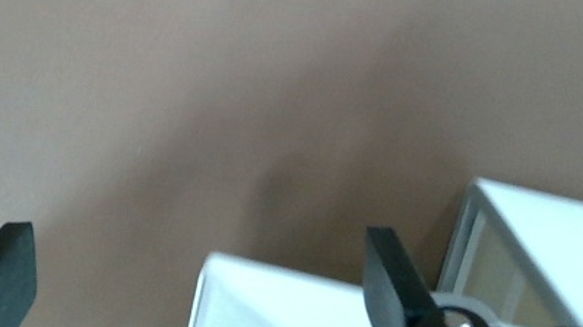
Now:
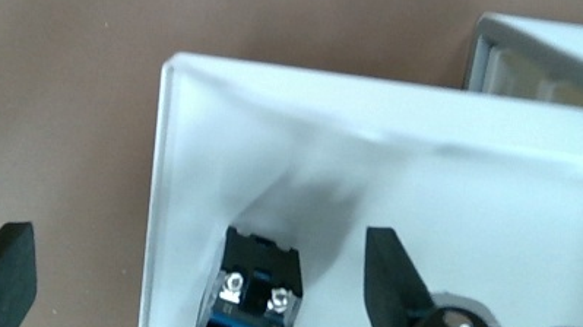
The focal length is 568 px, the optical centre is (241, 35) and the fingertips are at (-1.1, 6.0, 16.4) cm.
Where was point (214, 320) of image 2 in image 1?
out of view
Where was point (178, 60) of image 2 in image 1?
[211, 270]
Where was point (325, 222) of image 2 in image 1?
out of view
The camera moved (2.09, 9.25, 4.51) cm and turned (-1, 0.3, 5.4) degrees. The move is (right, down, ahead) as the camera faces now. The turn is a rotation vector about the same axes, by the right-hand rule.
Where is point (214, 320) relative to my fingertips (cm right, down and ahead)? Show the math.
Same point in image 1: out of view, so can't triangulate
Depth by eye ≈ 19.0 cm
Right of the camera = (x - centre x) * depth / focal length = (214 - 241) * 19.0 / 568 = -0.9 cm
Down from the camera = (y - centre y) * depth / focal length = (320 - 35) * 19.0 / 568 = 9.5 cm
Offset = (right, down, depth) - fingertips = (-0.9, 9.5, 19.0) - (-1.1, 6.0, 16.4) = (0.2, 3.5, 2.6) cm
Between the fingers? no
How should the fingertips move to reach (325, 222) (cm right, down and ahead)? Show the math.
Same point in image 1: out of view, so can't triangulate
Depth by eye ≈ 20.0 cm
Right of the camera = (x - centre x) * depth / focal length = (325 - 241) * 20.0 / 568 = 3.0 cm
Down from the camera = (y - centre y) * depth / focal length = (222 - 35) * 20.0 / 568 = 6.6 cm
Offset = (right, down, depth) - fingertips = (3.0, 6.6, 20.0) - (-1.1, 6.0, 16.4) = (4.1, 0.6, 3.6) cm
Between the fingers? no
